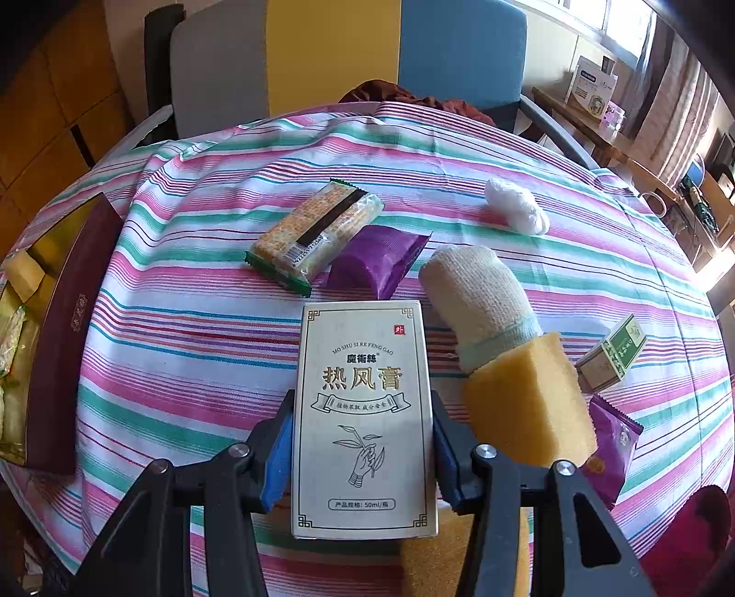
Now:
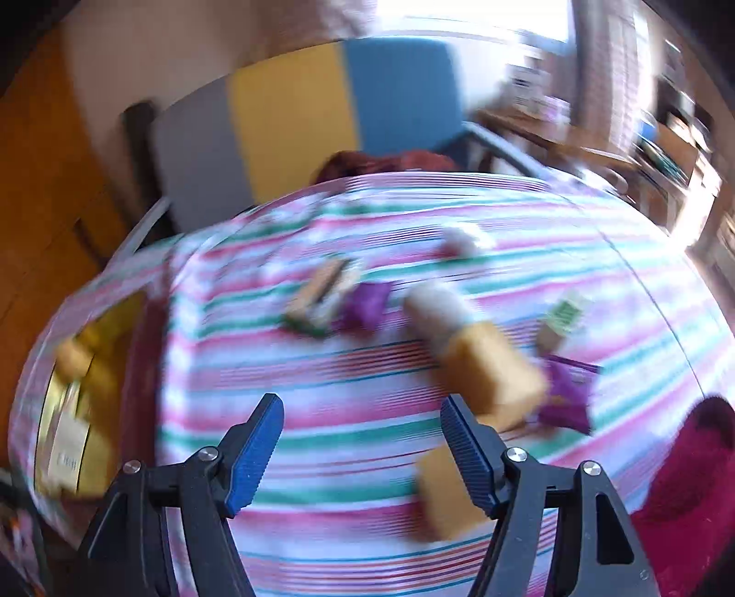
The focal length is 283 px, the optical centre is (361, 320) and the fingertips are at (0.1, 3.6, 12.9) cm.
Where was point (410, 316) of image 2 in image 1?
[430, 290]
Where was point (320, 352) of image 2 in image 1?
[289, 315]
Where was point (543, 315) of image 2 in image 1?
[591, 335]
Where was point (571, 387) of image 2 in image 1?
[615, 448]
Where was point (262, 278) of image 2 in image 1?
[241, 196]
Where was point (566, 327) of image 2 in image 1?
[620, 364]
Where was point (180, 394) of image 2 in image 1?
[106, 338]
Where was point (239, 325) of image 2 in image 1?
[196, 255]
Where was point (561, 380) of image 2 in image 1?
[607, 436]
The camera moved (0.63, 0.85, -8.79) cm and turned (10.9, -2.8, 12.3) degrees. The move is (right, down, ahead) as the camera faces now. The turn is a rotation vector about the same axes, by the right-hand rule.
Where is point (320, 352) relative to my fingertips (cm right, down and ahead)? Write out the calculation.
In image 1: (289, 315)
Lens distortion: small
Without the rotation = (289, 315) rotated by (-10.9, 2.8, -12.3) degrees = (309, 383)
Disparity in y = 383 - 352 = 31 px
Pixels from centre = 383 - 320 = 63 px
Depth = (focal length * move down - pixels from centre * move ahead) / disparity = (283 * 0.85 - 63 * (-8.79)) / 31 = (240.55 - (-553.77)) / 31 = 794.32 / 31 = 25.6 cm
Right of the camera = (x - centre x) * depth / focal length = (320 - 361) * 25.6 / 283 = -3.7 cm
Down from the camera = (y - centre y) * depth / focal length = (352 - 320) * 25.6 / 283 = 2.9 cm
From the fingertips = (right, down, depth) - fingertips = (-3.7, 2.9, 25.6) - (0.1, 3.6, 12.9) = (-3.8, -0.7, 12.7) cm
Between the fingers? no
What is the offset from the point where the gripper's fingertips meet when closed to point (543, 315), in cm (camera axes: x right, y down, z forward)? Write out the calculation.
In image 1: (591, 335)
Lens distortion: too large to triangulate
Estimated depth: about 25.1 cm
Right of the camera: about 19.0 cm
Down from the camera: about -0.6 cm
From the fingertips = (right, down, depth) - fingertips = (19.0, -0.6, 25.1) - (0.1, 3.6, 12.9) = (18.9, -4.2, 12.2) cm
Between the fingers? no
